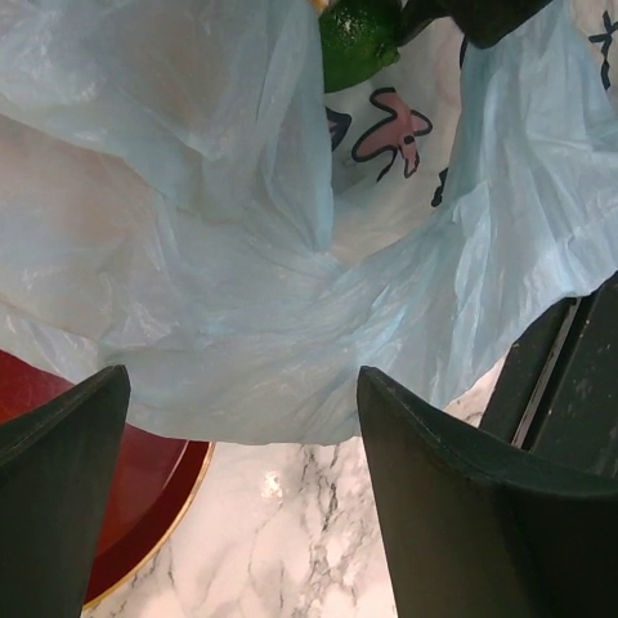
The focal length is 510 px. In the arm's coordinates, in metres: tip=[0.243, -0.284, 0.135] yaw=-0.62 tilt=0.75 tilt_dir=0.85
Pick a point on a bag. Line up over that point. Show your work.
Bag: at (200, 251)
Where the gripper would land: (239, 372)
Gap right in the picture ≈ -0.011 m
Gap up in the picture ≈ 0.038 m
Picture right, in the arm's axes = (cos(yaw), sin(yaw)) = (cos(-0.62), sin(-0.62)) = (0.814, -0.581)
Picture up, in the arm's axes = (-sin(yaw), cos(yaw)) = (0.581, 0.814)
Move = gap right · picture right + gap up · picture up = -0.011 · (0.814, -0.581) + 0.038 · (0.581, 0.814) = (0.013, 0.037) m
New position = tip + move = (0.243, -0.284) + (0.013, 0.037) = (0.256, -0.247) m
Length of the move = √(0.013² + 0.037²) = 0.039 m
Lined up to begin with (within 0.02 m)? 0.039 ≥ 0.02, so no
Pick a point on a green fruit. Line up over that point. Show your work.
Green fruit: at (357, 28)
Where the gripper would land: (239, 372)
Gap right in the picture ≈ 0.049 m
Gap up in the picture ≈ 0.122 m
Picture right, in the arm's axes = (cos(yaw), sin(yaw)) = (cos(-0.62), sin(-0.62)) = (0.814, -0.581)
Picture up, in the arm's axes = (-sin(yaw), cos(yaw)) = (0.581, 0.814)
Move = gap right · picture right + gap up · picture up = 0.049 · (0.814, -0.581) + 0.122 · (0.581, 0.814) = (0.111, 0.071) m
New position = tip + move = (0.243, -0.284) + (0.111, 0.071) = (0.354, -0.213) m
Length of the move = √(0.111² + 0.071²) = 0.132 m
Lined up to begin with (within 0.02 m)? 0.132 ≥ 0.02, so no
